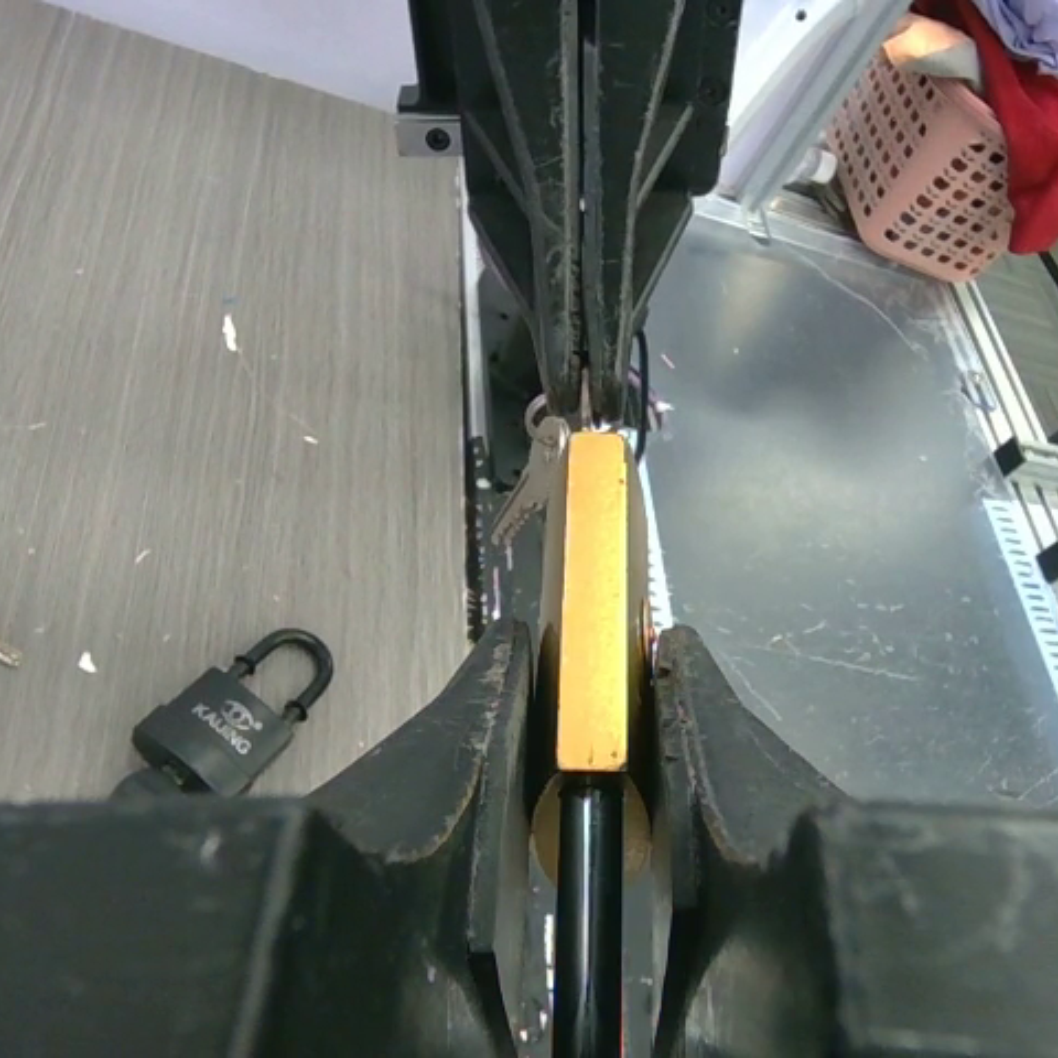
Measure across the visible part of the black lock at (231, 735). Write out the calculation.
Actual size ≈ 5.3 cm
Edges: (192, 684), (259, 772)
Size in the image = √((259 - 192)² + (772 - 684)²) = 111 px
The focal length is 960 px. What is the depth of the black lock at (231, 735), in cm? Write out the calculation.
Distance = focal length · actual size / size in the image = 960 · 5.3 / 111 = 45.8 cm
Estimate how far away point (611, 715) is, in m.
0.112
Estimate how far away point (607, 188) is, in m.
0.172
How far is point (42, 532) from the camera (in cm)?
47.9
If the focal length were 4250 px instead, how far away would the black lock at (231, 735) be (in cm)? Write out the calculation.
Distance = focal length · actual size / size in the image = 4250 · 5.3 / 111 = 202.9 cm
